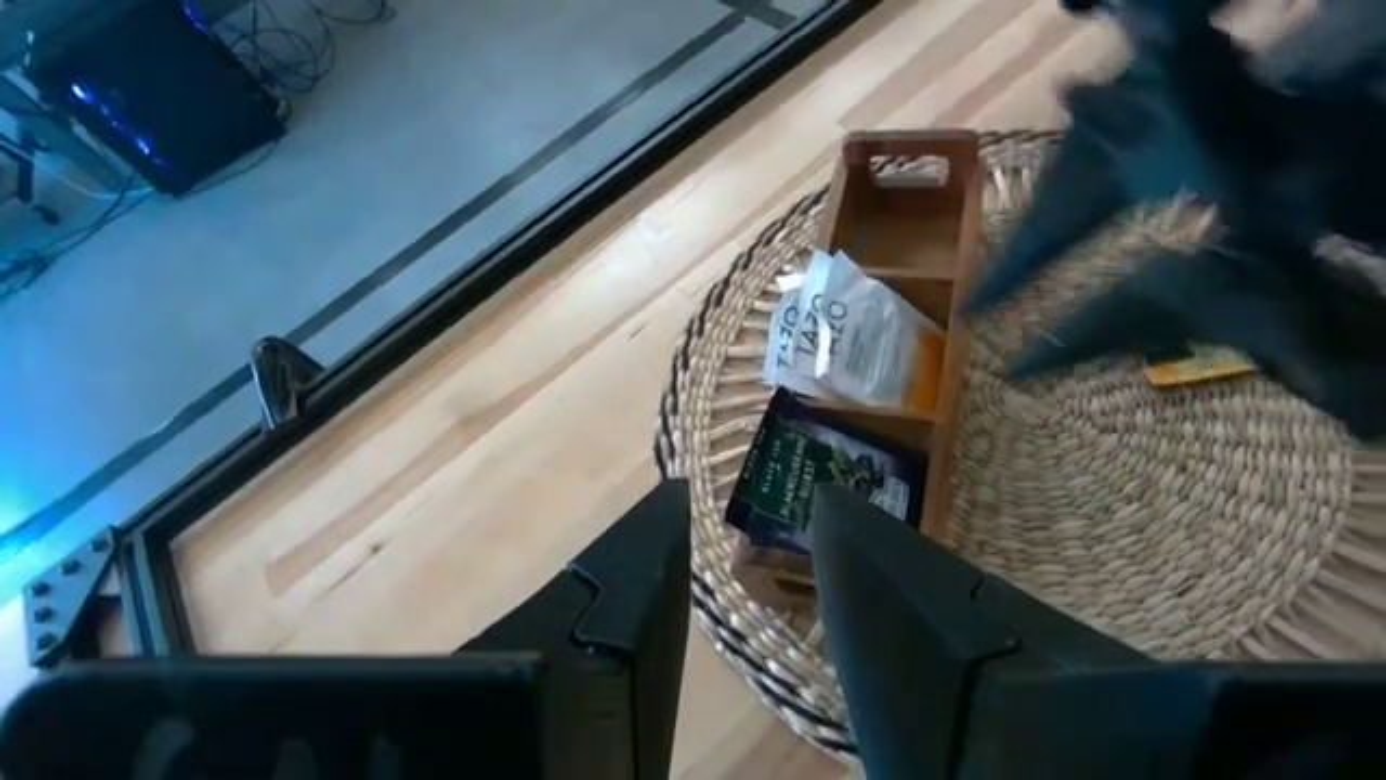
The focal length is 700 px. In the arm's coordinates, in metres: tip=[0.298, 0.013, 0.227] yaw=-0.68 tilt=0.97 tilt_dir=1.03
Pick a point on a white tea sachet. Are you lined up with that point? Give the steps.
White tea sachet: at (843, 336)
Where the gripper would land if it went straight down: (833, 741)
Offset right in the image ≈ 0.023 m
Offset up in the image ≈ 0.145 m
Image right, in the arm's axes = (cos(yaw), sin(yaw)) = (cos(-0.68), sin(-0.68)) = (0.778, -0.629)
Image up, in the arm's axes = (-sin(yaw), cos(yaw)) = (0.629, 0.778)
Move = offset right × image right + offset up × image up = 0.023 × (0.778, -0.629) + 0.145 × (0.629, 0.778) = (0.109, 0.098) m
New position = tip + move = (0.298, 0.013) + (0.109, 0.098) = (0.407, 0.111) m
Distance to move = √(0.109² + 0.098²) = 0.147 m
Lined up (within 0.02 m)? 0.147 ≥ 0.02, so no
